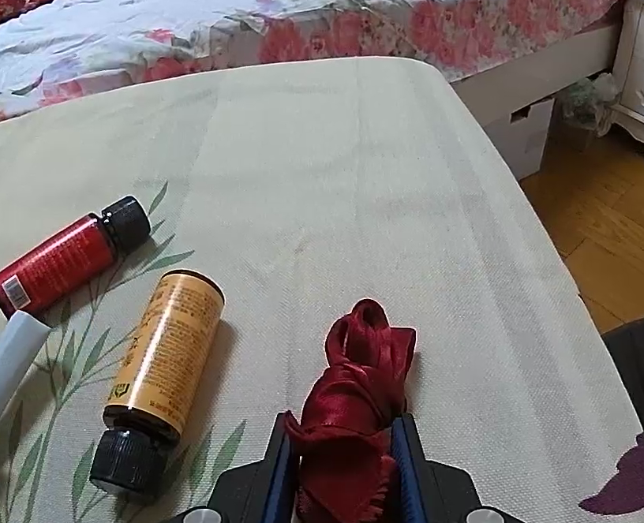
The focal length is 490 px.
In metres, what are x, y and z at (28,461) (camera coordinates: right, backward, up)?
(-0.096, -0.126, -0.061)

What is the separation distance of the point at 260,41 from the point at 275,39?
0.078ft

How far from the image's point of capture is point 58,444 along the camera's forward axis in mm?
131

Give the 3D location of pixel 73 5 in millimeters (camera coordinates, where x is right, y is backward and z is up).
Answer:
(-508, -802, 535)

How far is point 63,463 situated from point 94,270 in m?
0.079

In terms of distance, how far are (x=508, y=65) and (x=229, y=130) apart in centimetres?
85.3

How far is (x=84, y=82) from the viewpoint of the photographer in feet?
1.446

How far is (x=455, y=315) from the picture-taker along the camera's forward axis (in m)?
0.155

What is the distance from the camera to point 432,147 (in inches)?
9.04

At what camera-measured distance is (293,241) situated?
18.7cm

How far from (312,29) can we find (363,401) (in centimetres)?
59.2

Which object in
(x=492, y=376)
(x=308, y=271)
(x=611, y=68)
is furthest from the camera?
(x=611, y=68)

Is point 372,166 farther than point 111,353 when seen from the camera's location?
Yes

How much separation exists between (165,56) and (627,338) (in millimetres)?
502

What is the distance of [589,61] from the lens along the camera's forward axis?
3.846ft

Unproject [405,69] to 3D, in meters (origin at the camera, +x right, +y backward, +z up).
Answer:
(0.054, -0.306, 0.130)

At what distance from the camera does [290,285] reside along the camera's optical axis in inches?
6.74

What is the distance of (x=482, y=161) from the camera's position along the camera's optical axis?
0.718 ft

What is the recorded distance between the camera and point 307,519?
0.319ft

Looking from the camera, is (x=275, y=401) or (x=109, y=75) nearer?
(x=275, y=401)

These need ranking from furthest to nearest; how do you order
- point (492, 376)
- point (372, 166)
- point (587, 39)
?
point (587, 39)
point (372, 166)
point (492, 376)

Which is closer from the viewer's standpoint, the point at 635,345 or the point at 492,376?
the point at 492,376

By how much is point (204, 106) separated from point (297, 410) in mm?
217
